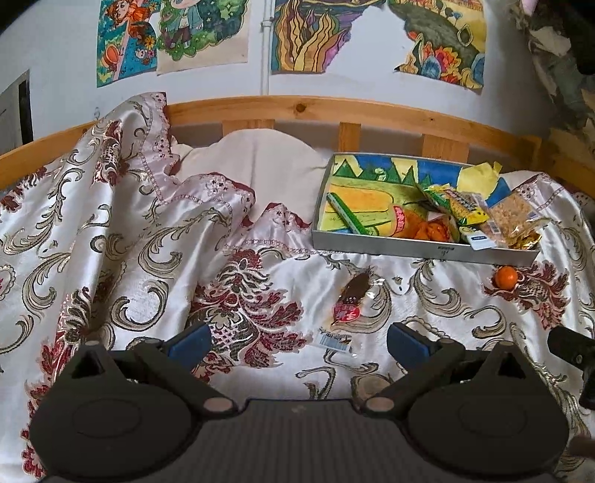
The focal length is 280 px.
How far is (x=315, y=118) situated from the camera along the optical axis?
53.2cm

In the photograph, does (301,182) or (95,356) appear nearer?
(95,356)

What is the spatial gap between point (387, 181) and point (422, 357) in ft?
1.502

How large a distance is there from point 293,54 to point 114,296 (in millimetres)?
606

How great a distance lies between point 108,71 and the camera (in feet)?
1.724

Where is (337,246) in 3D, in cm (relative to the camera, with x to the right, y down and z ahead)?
(5.1, -1.6, 37.5)

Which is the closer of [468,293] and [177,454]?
[177,454]

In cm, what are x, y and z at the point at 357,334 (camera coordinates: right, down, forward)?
(5.7, 7.5, 26.2)

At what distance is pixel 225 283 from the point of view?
302 mm

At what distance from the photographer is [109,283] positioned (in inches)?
9.80

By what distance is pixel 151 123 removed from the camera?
44.1cm

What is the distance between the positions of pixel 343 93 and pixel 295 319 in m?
0.535

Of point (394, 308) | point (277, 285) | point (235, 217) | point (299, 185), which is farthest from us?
point (299, 185)

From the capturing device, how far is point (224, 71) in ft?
1.776

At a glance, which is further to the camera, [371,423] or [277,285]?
[277,285]

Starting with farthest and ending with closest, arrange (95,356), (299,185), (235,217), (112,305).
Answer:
(299,185) > (235,217) > (112,305) > (95,356)

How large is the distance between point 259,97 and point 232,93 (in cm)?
11.0

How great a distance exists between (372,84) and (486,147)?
1.006 ft

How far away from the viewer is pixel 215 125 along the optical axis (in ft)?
1.850

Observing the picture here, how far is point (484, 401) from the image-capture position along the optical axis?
49mm

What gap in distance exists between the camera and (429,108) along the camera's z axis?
0.540 meters

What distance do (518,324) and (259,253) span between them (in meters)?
0.312

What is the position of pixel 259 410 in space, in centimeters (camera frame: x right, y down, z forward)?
(-0.9, 3.6, 5.8)
